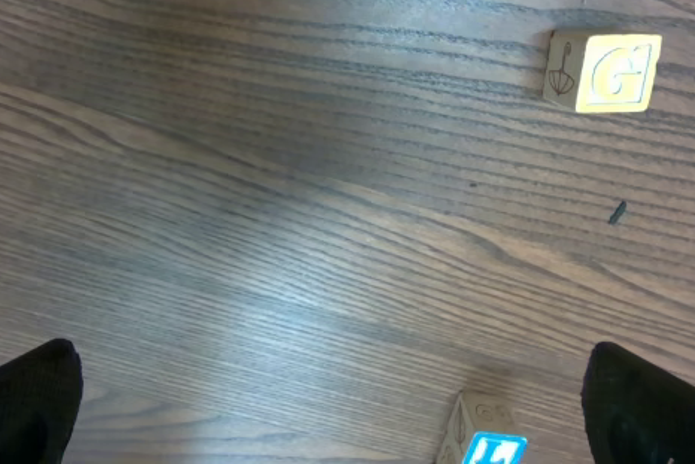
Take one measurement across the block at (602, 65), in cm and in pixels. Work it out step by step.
Actual span ≈ 3.0 cm
Opposite edges: (600, 112), (604, 34)
Span in the image = sqrt((604 - 600)^2 + (112 - 34)^2) = 78 px
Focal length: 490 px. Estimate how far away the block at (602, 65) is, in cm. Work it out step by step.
Depth = focal length * actual span / span in the image = 490 * 3.0 / 78 = 18.8 cm
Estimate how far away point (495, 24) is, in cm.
21.1
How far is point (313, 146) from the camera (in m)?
0.23
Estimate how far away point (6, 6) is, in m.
0.20
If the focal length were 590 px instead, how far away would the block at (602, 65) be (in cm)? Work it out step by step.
Depth = focal length * actual span / span in the image = 590 * 3.0 / 78 = 22.7 cm
